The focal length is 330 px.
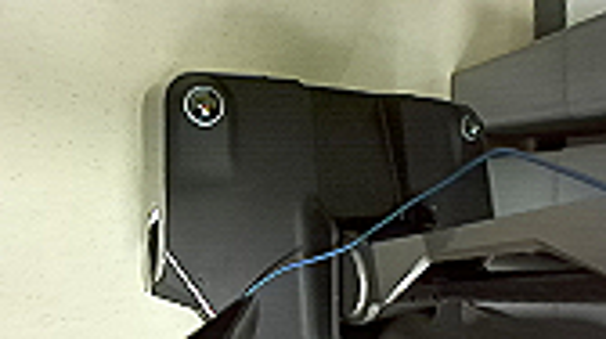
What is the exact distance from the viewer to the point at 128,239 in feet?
2.17

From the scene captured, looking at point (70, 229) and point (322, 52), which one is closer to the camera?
point (70, 229)

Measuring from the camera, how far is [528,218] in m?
0.29

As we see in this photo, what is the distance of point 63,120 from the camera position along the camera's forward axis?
2.064ft

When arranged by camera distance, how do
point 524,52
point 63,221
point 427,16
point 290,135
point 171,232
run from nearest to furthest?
point 171,232
point 290,135
point 63,221
point 524,52
point 427,16

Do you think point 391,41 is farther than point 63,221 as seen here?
Yes

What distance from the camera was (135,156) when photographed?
0.67m

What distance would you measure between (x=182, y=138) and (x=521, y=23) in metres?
1.38

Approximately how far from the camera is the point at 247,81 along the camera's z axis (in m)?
0.49

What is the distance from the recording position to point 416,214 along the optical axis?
0.58 meters

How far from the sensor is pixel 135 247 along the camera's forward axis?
66.5 centimetres

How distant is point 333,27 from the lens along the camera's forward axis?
0.90 m

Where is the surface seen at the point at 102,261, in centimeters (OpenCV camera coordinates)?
(-39.3, 18.1, 64.2)

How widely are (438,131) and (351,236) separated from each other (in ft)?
1.08

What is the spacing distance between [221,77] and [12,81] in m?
0.44

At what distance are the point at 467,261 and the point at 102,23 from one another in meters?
0.77

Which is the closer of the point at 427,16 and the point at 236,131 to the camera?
the point at 236,131

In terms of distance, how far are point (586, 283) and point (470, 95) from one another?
0.89 metres

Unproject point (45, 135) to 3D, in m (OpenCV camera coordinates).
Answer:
(-0.487, -0.065, 0.618)

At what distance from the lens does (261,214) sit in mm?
468

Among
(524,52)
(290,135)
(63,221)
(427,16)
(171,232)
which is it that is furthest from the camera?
(427,16)

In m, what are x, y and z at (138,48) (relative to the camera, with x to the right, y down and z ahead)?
(-0.343, -0.253, 0.684)

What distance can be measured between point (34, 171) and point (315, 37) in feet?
2.27
